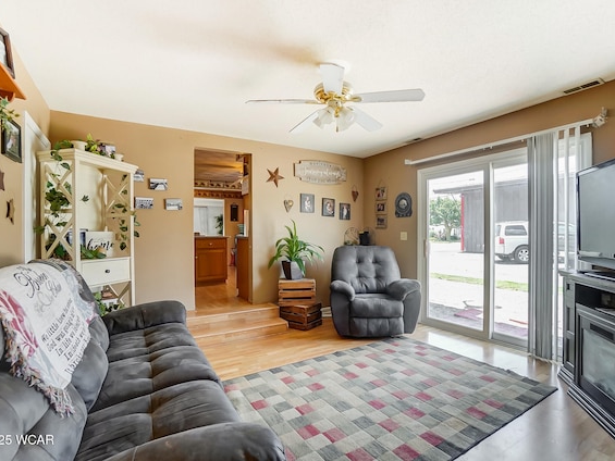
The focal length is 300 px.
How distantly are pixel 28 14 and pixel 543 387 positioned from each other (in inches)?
162

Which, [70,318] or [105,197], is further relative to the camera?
[105,197]

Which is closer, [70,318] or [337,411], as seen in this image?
[70,318]

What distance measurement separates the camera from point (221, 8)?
1642 mm

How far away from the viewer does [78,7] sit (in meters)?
1.67

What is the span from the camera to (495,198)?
3.25 m

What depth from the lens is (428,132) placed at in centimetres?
363

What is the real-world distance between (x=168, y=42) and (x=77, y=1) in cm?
45

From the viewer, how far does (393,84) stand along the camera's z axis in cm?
244

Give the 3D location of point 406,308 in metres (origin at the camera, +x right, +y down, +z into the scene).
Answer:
(1.12, 0.87, 3.36)

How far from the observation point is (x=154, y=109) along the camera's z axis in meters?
3.07

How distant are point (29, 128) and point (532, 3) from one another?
11.1ft

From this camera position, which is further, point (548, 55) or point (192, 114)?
point (192, 114)

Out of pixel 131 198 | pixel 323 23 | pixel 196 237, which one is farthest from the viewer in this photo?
pixel 196 237

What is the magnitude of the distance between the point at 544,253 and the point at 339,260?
2.14 meters

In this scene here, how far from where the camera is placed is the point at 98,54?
212 centimetres

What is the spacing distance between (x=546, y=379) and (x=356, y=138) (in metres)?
3.14

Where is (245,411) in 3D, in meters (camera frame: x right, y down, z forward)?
(-0.41, 1.20, 2.03)

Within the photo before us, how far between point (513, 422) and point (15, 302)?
258 cm

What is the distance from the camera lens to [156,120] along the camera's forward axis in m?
3.39

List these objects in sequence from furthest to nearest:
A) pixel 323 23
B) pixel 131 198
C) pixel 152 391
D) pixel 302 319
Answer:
pixel 302 319 > pixel 131 198 > pixel 323 23 > pixel 152 391

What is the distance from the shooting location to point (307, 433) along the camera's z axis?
70.7 inches

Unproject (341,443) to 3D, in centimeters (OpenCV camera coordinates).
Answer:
(19, 120, 170)
